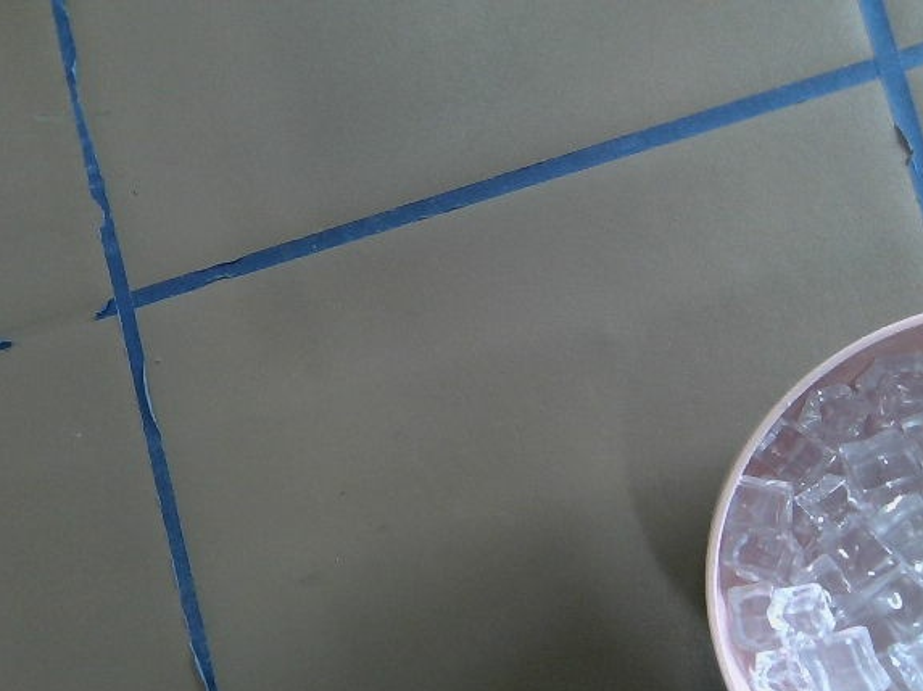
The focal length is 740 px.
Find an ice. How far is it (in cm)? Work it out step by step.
Pixel: (849, 677)
Opposite edges: (813, 682), (873, 654)
Size in pixels = √((873 − 813)² + (682 − 654)²) = 66 px
Real size ≈ 2.5 cm
Distance = focal length × real size ÷ size in pixels = 740 × 2.5 ÷ 66 = 28.0 cm
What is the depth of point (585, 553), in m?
0.37
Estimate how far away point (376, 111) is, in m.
0.39
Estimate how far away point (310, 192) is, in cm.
39.9
